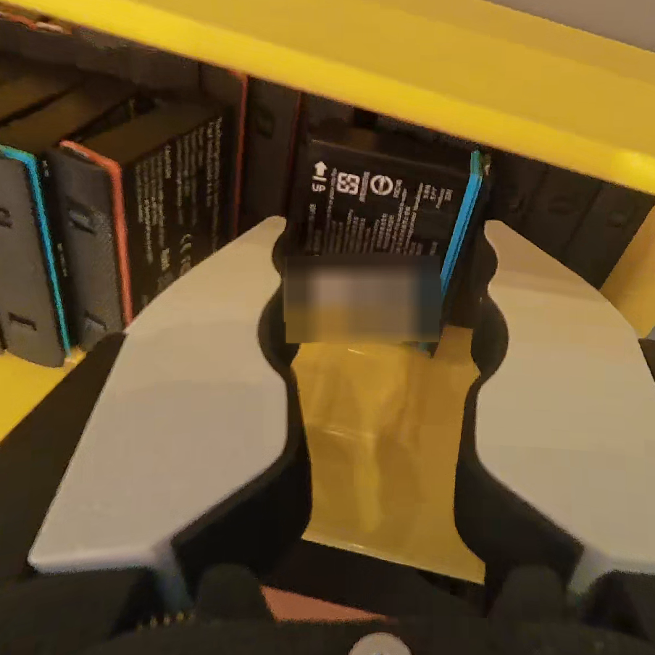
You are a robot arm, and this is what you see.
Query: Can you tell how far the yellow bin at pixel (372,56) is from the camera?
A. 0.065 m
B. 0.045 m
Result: A
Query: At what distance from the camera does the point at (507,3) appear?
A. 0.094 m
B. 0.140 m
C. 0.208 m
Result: B
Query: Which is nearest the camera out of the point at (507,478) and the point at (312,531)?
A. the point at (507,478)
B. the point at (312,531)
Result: A
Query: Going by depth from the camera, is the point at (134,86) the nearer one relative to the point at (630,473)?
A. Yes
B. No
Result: B
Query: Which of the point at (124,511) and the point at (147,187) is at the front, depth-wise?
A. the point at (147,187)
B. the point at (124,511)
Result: B
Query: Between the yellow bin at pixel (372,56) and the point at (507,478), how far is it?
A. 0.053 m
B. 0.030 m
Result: A
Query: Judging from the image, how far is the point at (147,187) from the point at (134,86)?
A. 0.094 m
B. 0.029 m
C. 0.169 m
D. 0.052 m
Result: B
